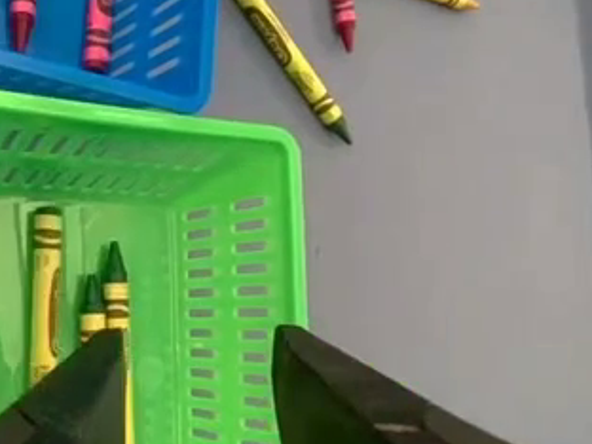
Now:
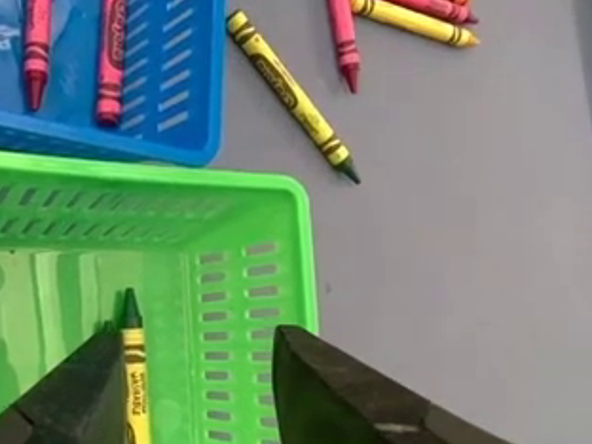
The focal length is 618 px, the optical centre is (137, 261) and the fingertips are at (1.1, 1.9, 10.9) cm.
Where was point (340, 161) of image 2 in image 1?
[332, 121]
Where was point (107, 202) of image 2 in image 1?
[92, 149]
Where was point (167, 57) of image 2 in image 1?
[158, 2]
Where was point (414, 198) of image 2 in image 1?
[405, 163]
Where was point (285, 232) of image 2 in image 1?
[275, 187]
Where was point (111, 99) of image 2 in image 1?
[99, 46]
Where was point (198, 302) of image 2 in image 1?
[184, 259]
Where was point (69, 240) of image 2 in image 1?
[53, 190]
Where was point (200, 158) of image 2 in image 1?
[190, 105]
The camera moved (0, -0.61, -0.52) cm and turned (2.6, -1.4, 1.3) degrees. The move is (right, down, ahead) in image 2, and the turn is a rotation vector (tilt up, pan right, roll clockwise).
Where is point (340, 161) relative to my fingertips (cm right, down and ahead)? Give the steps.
Match in image 1: (332, 121)
Lens distortion: small
With the camera's turn undone = (332, 121) rotated by (-2.6, 1.4, -1.3) degrees = (344, 145)
Shift in y = 145 - 161 = -16 px
Pixels from centre = 145 - 261 = -116 px
Depth = (focal length * move down - pixels from centre * move ahead) / shift = (618 * (-0.61) - (-116) * (-0.52)) / (-16) = (-376.98 - 60.32) / (-16) = -437.3 / (-16) = 27.3 cm
Right of the camera = (x - centre x) * depth / focal length = (340 - 137) * 27.3 / 618 = 9.0 cm
Down from the camera = (y - centre y) * depth / focal length = (161 - 261) * 27.3 / 618 = -4.4 cm
From the fingertips = (right, down, depth) - fingertips = (9.0, -4.4, 27.3) - (1.1, 1.9, 10.9) = (7.9, -6.3, 16.4) cm
Would the fingertips close on that exact spot? no
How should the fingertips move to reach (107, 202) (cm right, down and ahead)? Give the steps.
Match in image 1: (92, 149)
Lens distortion: small
With the camera's turn undone = (92, 149) rotated by (-2.6, 1.4, -1.3) degrees = (105, 179)
Shift in y = 179 - 202 = -23 px
Pixels from centre = 179 - 261 = -82 px
Depth = (focal length * move down - pixels from centre * move ahead) / shift = (618 * (-0.61) - (-82) * (-0.52)) / (-23) = (-376.98 - 42.64) / (-23) = -419.62 / (-23) = 18.2 cm
Right of the camera = (x - centre x) * depth / focal length = (107 - 137) * 18.2 / 618 = -0.9 cm
Down from the camera = (y - centre y) * depth / focal length = (202 - 261) * 18.2 / 618 = -1.7 cm
From the fingertips = (right, down, depth) - fingertips = (-0.9, -1.7, 18.2) - (1.1, 1.9, 10.9) = (-2.0, -3.6, 7.3) cm
Would the fingertips close on that exact spot? no
